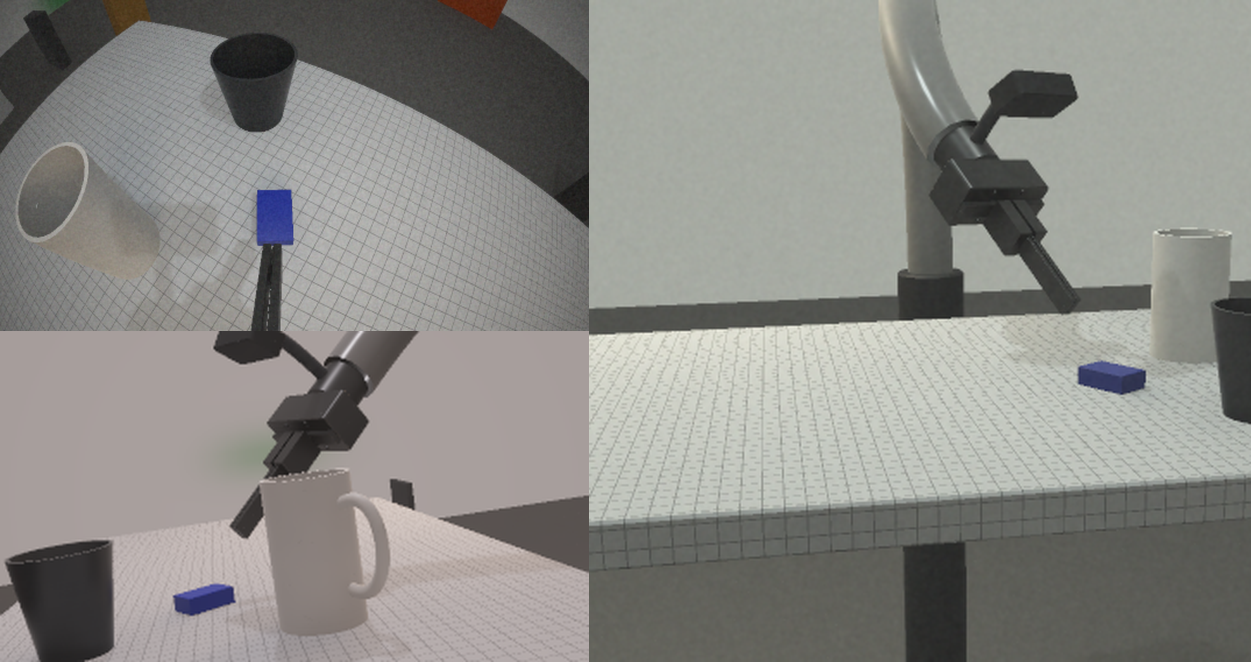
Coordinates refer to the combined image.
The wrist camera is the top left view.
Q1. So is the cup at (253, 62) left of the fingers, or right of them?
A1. Left.

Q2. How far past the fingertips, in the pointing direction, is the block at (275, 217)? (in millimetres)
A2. 61 millimetres.

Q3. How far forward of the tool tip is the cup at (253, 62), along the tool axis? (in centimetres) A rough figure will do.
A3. 16 centimetres.

